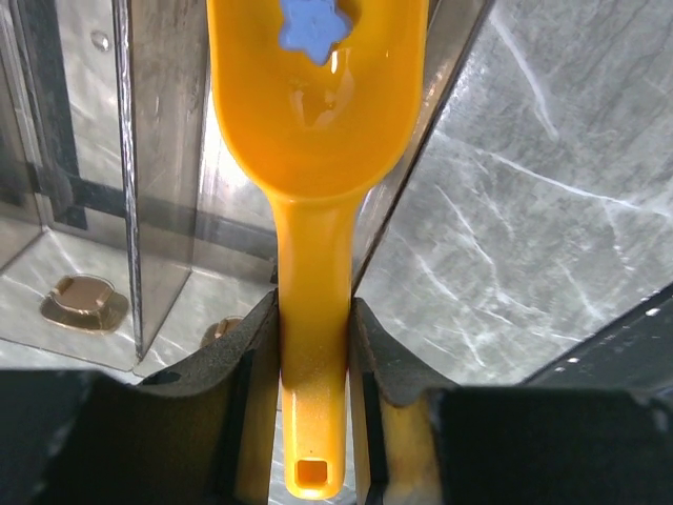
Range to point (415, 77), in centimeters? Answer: 11.5
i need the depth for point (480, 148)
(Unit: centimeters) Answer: 16.8
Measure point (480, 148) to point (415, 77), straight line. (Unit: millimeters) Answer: 65
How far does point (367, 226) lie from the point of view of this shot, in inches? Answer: 7.9
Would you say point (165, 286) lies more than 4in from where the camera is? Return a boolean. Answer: True
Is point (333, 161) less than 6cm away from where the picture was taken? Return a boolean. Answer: False
